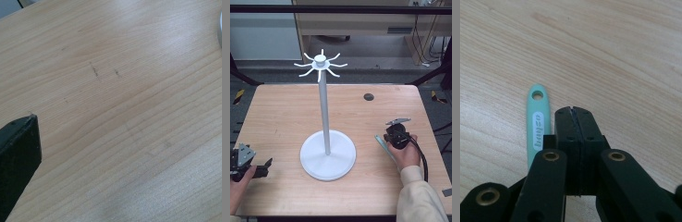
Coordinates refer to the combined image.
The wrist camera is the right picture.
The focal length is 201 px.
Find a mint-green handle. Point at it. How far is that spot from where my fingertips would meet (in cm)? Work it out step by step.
Where the fingertips would meet: at (569, 126), depth ≈ 11.2 cm
Mint-green handle: at (538, 121), depth ≈ 12.8 cm
Ahead = object depth - fingertip depth = 12.8 - 11.2 = 1.6 cm
Right of the fingertips ≈ -1.9 cm
Down from the fingertips ≈ -0.2 cm
Total distance = √(ahead² + right² + down²) = √(1.6² + (-1.9)² + (-0.2)²) = 2.5 cm
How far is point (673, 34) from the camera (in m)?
0.164
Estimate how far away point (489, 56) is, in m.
0.149
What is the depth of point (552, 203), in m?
0.051
